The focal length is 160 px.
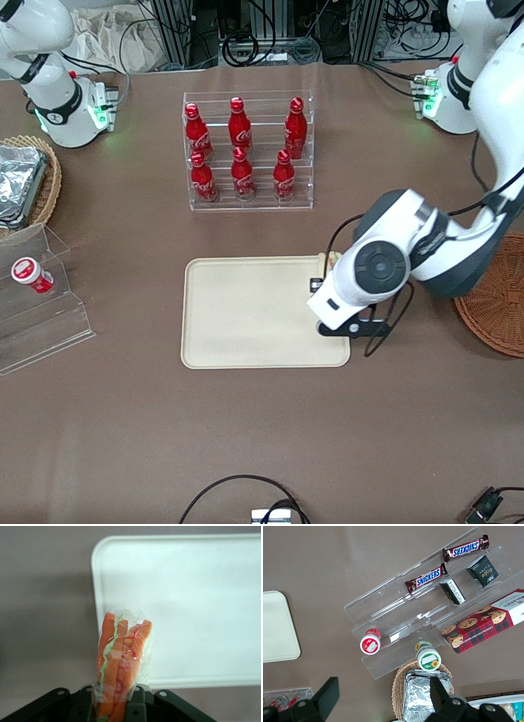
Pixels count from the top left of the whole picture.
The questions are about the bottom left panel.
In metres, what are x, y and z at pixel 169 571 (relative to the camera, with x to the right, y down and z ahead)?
(0.058, -0.083, 0.239)

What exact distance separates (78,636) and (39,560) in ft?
0.43

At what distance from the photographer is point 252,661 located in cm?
30.8

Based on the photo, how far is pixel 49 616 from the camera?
0.26 meters

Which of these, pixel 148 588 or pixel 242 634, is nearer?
pixel 148 588

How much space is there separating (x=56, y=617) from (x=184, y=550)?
0.748ft

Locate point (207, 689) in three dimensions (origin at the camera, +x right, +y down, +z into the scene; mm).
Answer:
(160, 135, 333)

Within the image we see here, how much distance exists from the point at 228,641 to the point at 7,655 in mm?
409

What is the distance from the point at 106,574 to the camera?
0.24 metres

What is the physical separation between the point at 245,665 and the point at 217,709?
0.408 ft

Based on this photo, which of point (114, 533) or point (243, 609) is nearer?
point (114, 533)

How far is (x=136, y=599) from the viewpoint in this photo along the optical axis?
25.4cm

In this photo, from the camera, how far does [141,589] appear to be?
0.25 meters

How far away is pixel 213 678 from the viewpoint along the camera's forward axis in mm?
321

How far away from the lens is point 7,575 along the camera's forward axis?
9.30 inches

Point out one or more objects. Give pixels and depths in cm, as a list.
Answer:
- beige tray (183, 608): 26.2 cm
- sandwich (122, 656): 12.3 cm

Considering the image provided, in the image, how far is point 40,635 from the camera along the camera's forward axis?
0.28 meters

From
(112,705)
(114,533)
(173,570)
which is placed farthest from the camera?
(173,570)
